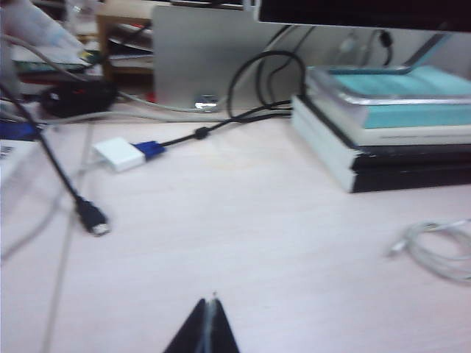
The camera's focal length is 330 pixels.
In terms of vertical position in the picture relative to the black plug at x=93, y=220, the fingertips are further down.
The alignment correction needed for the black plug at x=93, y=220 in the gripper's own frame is 13.5cm to the left and 11.4cm down.
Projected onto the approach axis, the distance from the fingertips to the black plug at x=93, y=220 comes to 19.6cm.
